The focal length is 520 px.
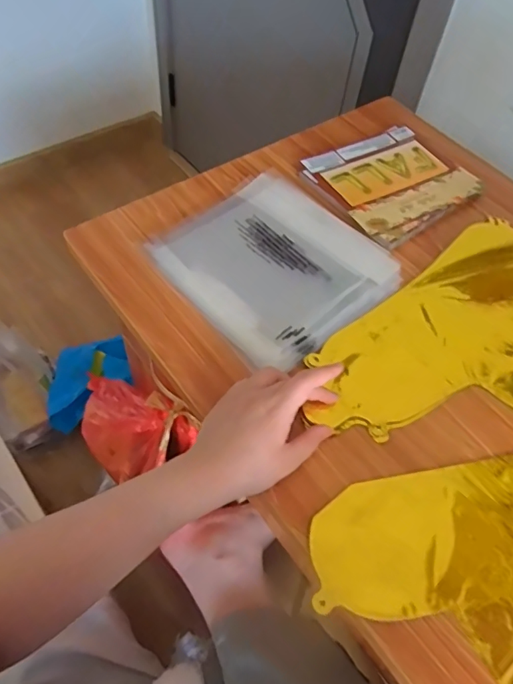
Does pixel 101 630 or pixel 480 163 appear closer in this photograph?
pixel 101 630

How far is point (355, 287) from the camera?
0.59m

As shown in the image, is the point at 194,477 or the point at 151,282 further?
the point at 151,282

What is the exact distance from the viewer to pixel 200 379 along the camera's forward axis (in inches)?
20.19

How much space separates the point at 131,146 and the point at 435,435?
155.3 centimetres

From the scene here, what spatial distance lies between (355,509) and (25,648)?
0.952 feet

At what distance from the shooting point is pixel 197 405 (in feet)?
1.64

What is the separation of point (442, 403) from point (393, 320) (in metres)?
0.10

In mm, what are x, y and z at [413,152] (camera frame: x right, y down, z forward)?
(218, -262, 722)

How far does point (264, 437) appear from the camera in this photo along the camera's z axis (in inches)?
17.35

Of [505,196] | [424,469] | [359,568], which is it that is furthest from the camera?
[505,196]

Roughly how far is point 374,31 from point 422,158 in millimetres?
448

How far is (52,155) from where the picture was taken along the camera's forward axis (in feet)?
5.58

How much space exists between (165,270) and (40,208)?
1291 millimetres

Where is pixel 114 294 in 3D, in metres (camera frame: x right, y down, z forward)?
(-0.152, -0.050, 0.557)

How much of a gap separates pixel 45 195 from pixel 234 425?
58.81 inches

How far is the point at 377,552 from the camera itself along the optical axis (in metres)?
0.44

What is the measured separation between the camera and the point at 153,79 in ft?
6.35

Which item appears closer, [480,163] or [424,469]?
[424,469]

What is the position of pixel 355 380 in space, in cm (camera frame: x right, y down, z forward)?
(9.8, 3.8, 52.1)

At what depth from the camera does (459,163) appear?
0.72m

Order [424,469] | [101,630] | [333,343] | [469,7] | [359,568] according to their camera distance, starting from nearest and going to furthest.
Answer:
[359,568] → [424,469] → [333,343] → [101,630] → [469,7]

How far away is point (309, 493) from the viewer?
0.45m
